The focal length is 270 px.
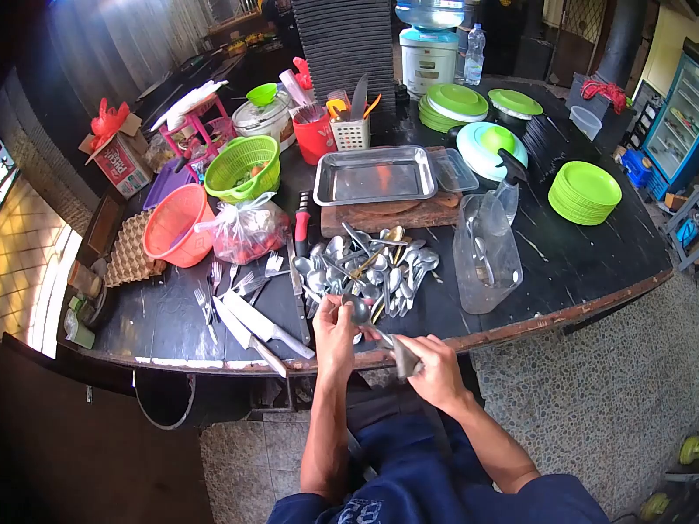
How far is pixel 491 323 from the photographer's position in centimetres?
51.9

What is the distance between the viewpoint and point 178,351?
0.596m

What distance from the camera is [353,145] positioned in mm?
775

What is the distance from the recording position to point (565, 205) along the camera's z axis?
0.543 metres

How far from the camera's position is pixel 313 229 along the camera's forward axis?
69.5 centimetres

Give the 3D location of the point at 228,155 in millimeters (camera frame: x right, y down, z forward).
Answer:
(-415, -352, 788)

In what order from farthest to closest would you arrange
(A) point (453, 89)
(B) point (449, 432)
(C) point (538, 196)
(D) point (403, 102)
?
(D) point (403, 102), (A) point (453, 89), (C) point (538, 196), (B) point (449, 432)

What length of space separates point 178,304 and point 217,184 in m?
0.397

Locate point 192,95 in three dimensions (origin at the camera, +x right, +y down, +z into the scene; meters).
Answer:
(-0.490, -0.493, 0.587)

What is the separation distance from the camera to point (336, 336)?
37.5 cm

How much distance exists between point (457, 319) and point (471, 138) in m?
0.541

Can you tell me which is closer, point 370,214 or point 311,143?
point 370,214

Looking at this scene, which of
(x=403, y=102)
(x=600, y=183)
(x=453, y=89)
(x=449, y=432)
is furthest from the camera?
(x=403, y=102)

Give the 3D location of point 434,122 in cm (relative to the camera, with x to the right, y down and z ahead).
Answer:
(28.8, -49.3, 81.3)

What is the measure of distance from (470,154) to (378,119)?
0.331 m

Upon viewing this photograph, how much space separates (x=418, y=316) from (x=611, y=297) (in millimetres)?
567

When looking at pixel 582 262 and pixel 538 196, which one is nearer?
pixel 582 262

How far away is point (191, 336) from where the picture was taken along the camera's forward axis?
2.013 feet

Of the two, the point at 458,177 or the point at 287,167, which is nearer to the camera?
the point at 458,177

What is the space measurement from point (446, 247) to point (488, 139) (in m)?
0.372

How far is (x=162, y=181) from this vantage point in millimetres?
972

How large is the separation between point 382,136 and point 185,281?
0.808 meters

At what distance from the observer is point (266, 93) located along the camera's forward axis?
30.01 inches
